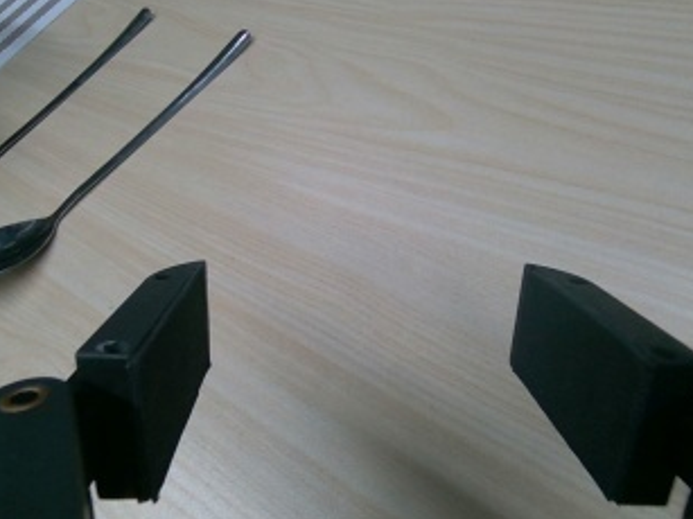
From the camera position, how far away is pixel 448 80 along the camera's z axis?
0.680 feet

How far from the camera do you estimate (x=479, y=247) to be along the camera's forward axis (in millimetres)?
166

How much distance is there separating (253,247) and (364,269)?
0.045 metres

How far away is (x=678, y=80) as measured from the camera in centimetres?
18.3

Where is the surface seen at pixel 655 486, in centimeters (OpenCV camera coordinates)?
(4.4, 3.2, 7.2)

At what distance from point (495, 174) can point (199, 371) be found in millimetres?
129

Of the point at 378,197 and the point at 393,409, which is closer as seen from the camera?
the point at 393,409

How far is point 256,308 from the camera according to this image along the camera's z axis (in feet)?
0.564

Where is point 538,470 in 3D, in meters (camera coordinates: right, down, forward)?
(0.049, 0.055, 0.130)

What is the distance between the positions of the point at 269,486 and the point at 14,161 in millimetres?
218

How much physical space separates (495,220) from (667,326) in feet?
0.188

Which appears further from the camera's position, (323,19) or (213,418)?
(323,19)

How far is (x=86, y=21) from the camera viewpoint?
301mm

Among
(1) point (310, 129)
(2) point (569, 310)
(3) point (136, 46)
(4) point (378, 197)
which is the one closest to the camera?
(2) point (569, 310)

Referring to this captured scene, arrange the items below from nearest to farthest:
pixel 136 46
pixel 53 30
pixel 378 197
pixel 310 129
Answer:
pixel 378 197 → pixel 310 129 → pixel 136 46 → pixel 53 30

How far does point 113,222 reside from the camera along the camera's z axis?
207 mm

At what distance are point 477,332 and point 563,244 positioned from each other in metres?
0.041

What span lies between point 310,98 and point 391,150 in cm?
5.1

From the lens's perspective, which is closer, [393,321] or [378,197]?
[393,321]

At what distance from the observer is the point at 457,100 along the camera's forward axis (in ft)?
0.658

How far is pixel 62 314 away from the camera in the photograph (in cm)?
18.8

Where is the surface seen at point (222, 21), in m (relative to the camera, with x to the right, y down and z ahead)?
(-0.069, -0.132, 0.266)

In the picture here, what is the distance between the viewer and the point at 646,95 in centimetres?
18.2
